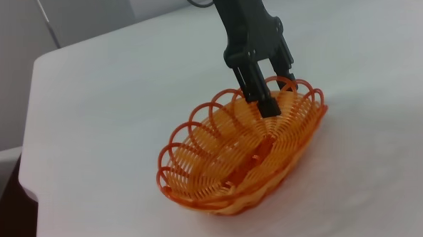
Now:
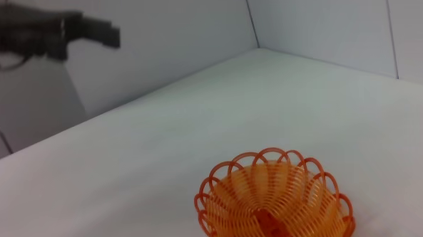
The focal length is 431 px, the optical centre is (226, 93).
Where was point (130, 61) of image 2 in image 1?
out of view
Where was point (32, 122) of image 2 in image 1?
[80, 20]
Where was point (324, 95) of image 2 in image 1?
[387, 21]
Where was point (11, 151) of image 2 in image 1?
[58, 45]
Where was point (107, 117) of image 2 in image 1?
[154, 22]
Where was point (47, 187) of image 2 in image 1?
[93, 84]
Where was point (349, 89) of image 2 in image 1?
[417, 18]
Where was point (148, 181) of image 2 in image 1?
[191, 89]
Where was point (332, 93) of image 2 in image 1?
[397, 21]
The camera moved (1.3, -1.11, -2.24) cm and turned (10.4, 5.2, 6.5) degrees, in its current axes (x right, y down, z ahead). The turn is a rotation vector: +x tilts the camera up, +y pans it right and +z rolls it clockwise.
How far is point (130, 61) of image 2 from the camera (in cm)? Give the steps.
In image 1: out of view, so can't triangulate
Estimated depth ≈ 85.6 cm
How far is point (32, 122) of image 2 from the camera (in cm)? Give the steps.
In image 1: (80, 20)
Lens distortion: small
Without the rotation = (80, 20) rotated by (-10.4, -5.2, -6.5) degrees = (34, 117)
Disparity in y = 117 - 122 = -5 px, too small to triangulate
Estimated depth ≈ 108.8 cm
